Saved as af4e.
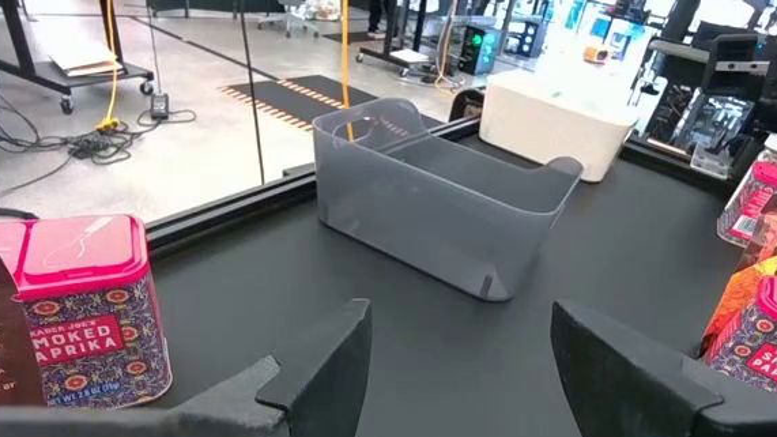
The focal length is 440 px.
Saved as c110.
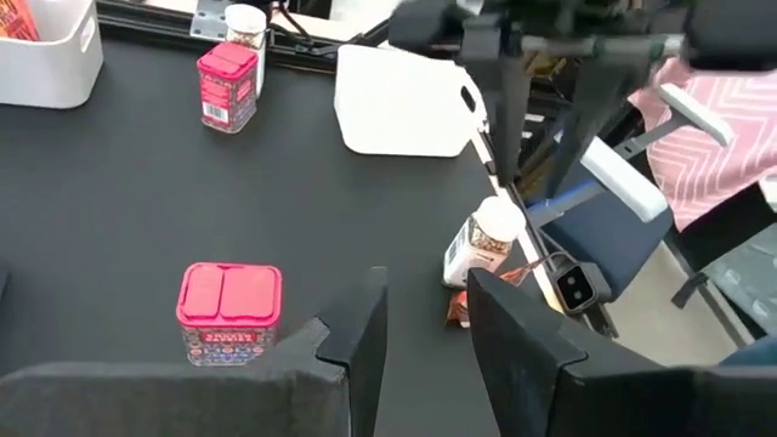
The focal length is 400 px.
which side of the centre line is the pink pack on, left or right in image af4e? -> left
